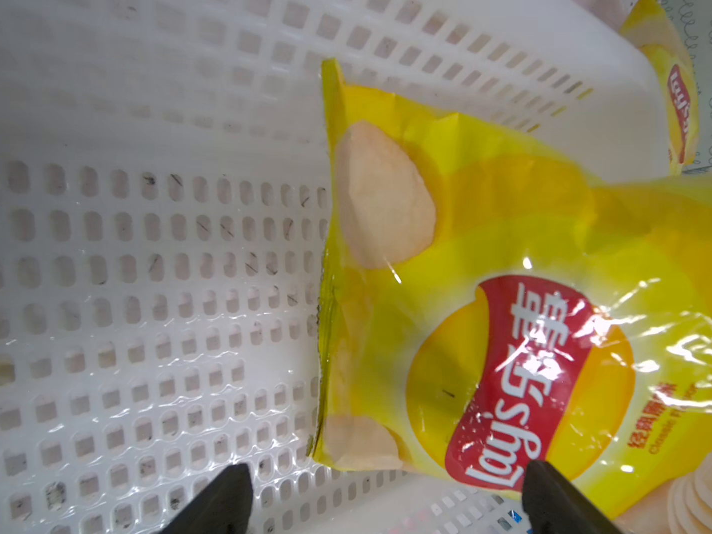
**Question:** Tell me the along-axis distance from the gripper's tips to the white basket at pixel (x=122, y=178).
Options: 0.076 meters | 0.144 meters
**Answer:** 0.076 meters

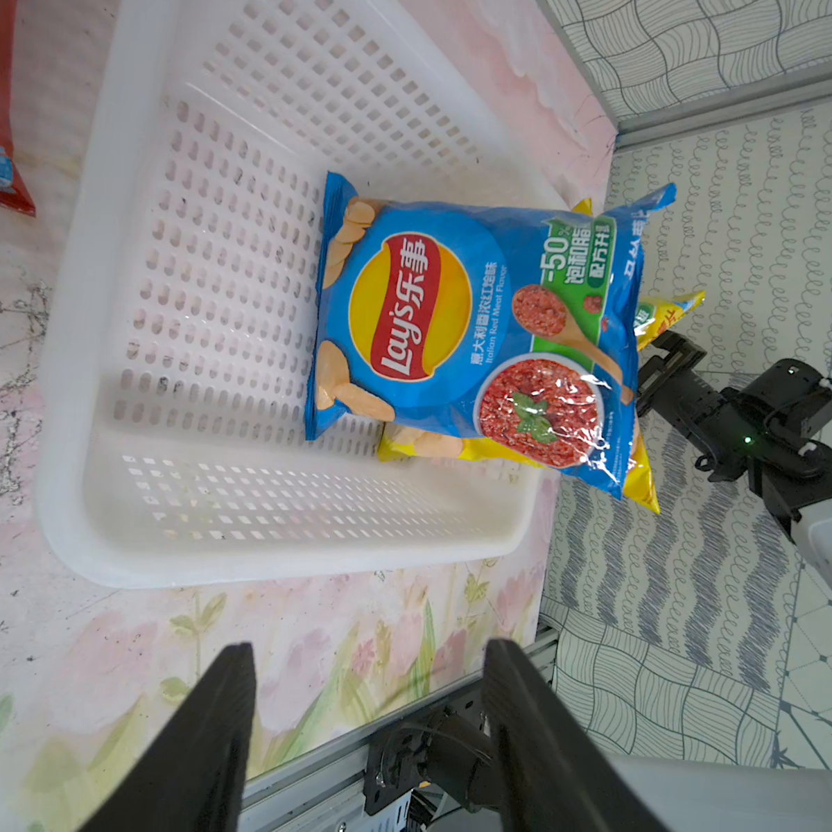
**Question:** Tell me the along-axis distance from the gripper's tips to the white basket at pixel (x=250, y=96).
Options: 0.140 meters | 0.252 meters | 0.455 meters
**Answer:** 0.252 meters

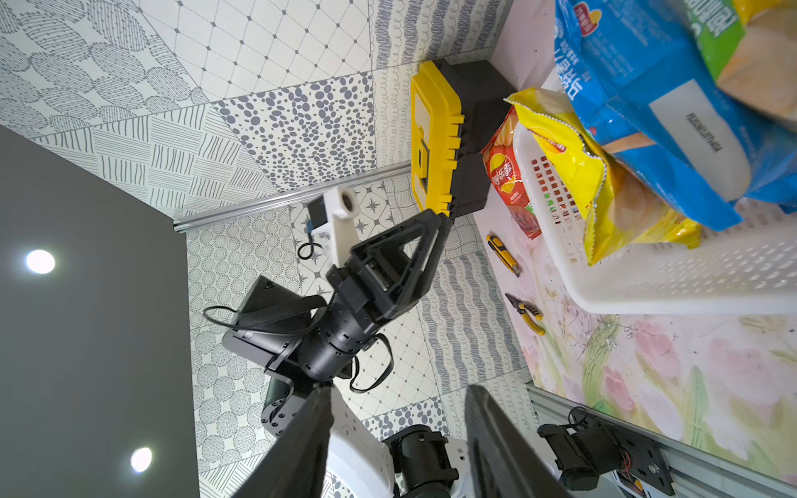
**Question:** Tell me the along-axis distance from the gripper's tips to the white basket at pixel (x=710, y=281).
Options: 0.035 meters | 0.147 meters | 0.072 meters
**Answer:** 0.147 meters

